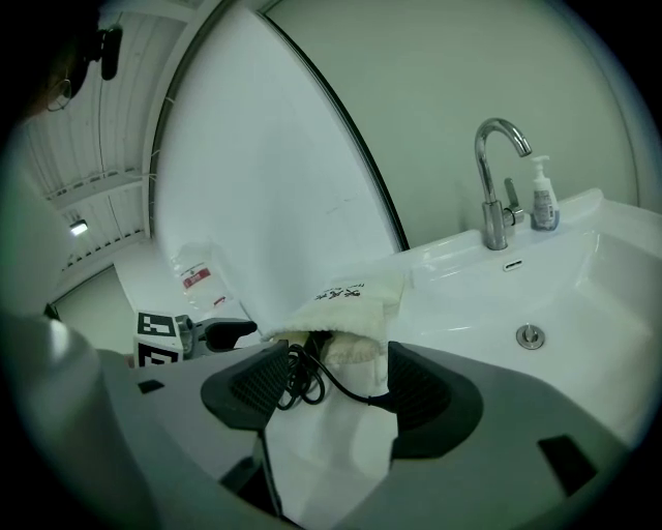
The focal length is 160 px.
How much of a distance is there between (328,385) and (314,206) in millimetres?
462

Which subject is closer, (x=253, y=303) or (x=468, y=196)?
(x=468, y=196)

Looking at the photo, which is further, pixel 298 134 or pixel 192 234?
pixel 192 234

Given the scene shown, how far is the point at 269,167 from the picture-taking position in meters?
0.488

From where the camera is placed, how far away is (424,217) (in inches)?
18.86

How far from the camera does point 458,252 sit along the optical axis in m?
0.328

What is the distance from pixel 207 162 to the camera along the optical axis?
2.059 feet

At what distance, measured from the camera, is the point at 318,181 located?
0.440 metres

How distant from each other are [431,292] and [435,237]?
10.89 inches

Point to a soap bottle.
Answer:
[543, 197]

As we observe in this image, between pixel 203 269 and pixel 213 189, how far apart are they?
53.1cm

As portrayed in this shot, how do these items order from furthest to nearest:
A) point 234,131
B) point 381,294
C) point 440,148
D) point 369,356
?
1. point 234,131
2. point 440,148
3. point 381,294
4. point 369,356

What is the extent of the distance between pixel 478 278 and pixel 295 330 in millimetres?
375

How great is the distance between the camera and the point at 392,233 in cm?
46.8

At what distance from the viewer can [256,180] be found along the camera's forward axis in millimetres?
537

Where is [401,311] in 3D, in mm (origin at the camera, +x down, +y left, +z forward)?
(93, -141, 297)

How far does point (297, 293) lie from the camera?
2.214ft

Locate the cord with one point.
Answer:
(301,378)

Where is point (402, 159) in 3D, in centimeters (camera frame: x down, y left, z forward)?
(-35.2, -23.4, 44.0)
